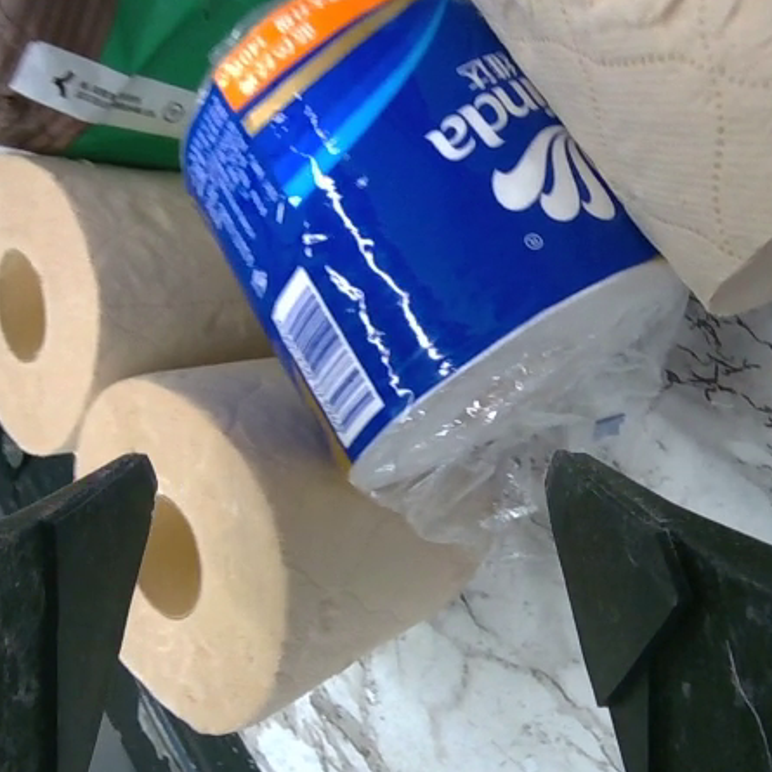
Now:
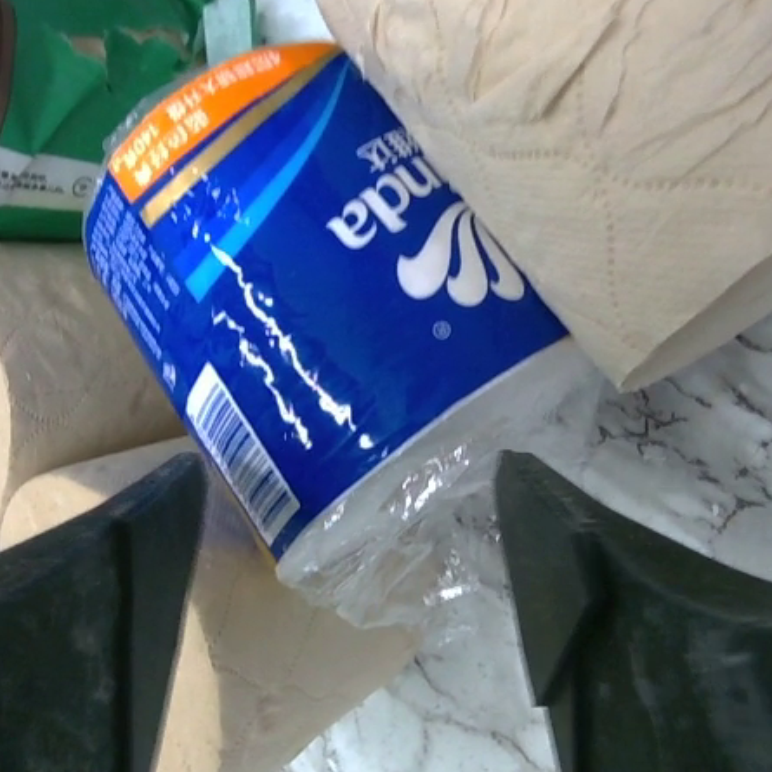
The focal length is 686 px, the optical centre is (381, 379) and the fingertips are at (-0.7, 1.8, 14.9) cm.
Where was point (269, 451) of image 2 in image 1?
[356, 353]
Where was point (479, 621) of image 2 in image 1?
[528, 559]
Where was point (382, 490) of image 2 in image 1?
[465, 391]
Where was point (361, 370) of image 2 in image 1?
[451, 277]
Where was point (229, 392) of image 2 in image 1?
[320, 296]
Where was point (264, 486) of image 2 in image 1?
[347, 387]
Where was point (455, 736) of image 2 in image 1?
[495, 672]
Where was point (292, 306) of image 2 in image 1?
[384, 215]
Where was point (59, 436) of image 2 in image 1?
[141, 347]
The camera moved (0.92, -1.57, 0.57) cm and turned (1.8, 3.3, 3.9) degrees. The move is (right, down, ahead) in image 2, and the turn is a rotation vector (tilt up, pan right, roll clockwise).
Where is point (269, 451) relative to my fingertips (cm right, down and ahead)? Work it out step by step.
In image 1: (356, 353)
Lens distortion: small
With the camera's turn undone = (356, 353) rotated by (-1.8, -3.3, -3.9) degrees = (315, 378)
Shift in y = 378 - 451 = -73 px
Pixels from centre = 378 - 379 = -1 px
Depth = (focal length × move down - pixels from centre × move ahead) / shift = (686 × (-1.57) - (-1) × 0.57) / (-73) = (-1077.02 - (-0.57)) / (-73) = -1076.45 / (-73) = 14.7 cm
Right of the camera = (x - centre x) × depth / focal length = (269 - 381) × 14.7 / 686 = -2.4 cm
Down from the camera = (y - centre y) × depth / focal length = (451 - 379) × 14.7 / 686 = 1.5 cm
Offset = (right, down, depth) - fingertips = (-2.4, 1.5, 14.7) - (-0.7, 1.8, 14.9) = (-1.7, -0.3, -0.2) cm
Between the fingers? yes
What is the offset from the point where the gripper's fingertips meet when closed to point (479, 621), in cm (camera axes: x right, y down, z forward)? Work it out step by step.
In image 1: (528, 559)
Lens distortion: small
With the camera's turn undone = (528, 559) rotated by (-1.8, -3.3, -3.9) degrees = (501, 571)
Shift in y = 571 - 621 = -50 px
Pixels from centre = 571 - 379 = 192 px
Depth = (focal length × move down - pixels from centre × move ahead) / shift = (686 × (-1.57) - 192 × 0.57) / (-50) = (-1077.02 - 109.44) / (-50) = -1186.46 / (-50) = 23.7 cm
Right of the camera = (x - centre x) × depth / focal length = (479 - 381) × 23.7 / 686 = 3.4 cm
Down from the camera = (y - centre y) × depth / focal length = (621 - 379) × 23.7 / 686 = 8.4 cm
Offset = (right, down, depth) - fingertips = (3.4, 8.4, 23.7) - (-0.7, 1.8, 14.9) = (4.1, 6.6, 8.8) cm
Between the fingers? no
